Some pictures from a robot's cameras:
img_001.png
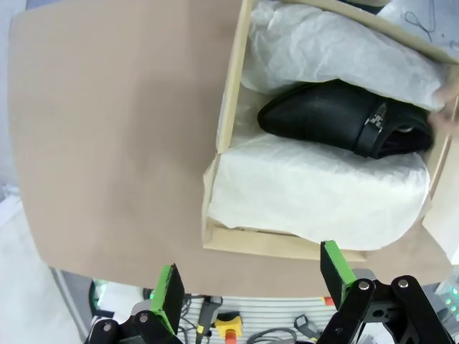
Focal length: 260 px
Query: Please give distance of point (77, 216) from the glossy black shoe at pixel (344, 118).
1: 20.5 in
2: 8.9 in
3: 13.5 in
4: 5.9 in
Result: 1
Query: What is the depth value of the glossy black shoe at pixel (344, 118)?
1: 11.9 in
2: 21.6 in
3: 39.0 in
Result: 1
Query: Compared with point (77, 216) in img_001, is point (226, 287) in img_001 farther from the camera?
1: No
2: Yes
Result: 2
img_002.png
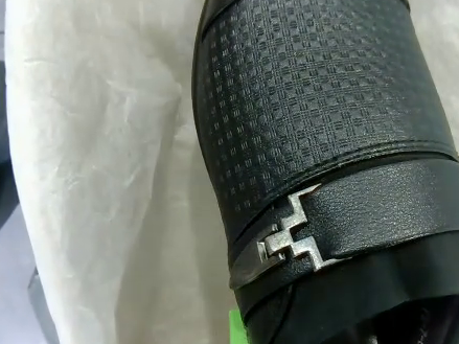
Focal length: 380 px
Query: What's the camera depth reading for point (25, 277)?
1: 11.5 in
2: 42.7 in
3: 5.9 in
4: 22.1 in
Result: 2
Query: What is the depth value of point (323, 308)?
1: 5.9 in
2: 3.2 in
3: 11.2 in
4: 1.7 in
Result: 2
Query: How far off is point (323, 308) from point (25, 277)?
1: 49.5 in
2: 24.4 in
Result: 1
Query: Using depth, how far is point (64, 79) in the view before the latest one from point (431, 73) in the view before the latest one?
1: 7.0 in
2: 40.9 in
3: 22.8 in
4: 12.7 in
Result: 3
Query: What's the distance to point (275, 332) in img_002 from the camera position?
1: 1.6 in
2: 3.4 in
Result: 2
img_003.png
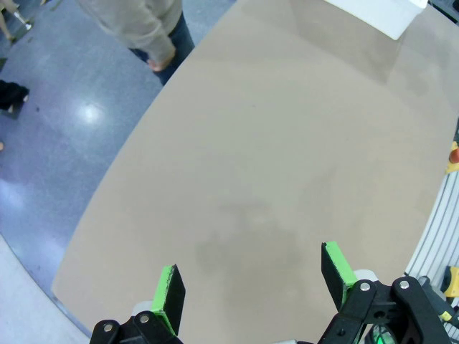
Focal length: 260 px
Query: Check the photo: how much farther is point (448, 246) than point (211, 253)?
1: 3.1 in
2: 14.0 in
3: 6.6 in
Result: 1
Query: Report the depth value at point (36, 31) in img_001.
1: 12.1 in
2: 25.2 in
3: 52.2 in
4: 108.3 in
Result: 1
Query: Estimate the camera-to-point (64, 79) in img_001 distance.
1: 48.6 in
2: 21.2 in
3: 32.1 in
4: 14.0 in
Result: 4
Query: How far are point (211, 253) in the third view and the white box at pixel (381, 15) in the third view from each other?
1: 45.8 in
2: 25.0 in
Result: 2
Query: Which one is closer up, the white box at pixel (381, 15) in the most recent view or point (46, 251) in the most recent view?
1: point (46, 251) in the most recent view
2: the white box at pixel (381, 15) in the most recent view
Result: 2
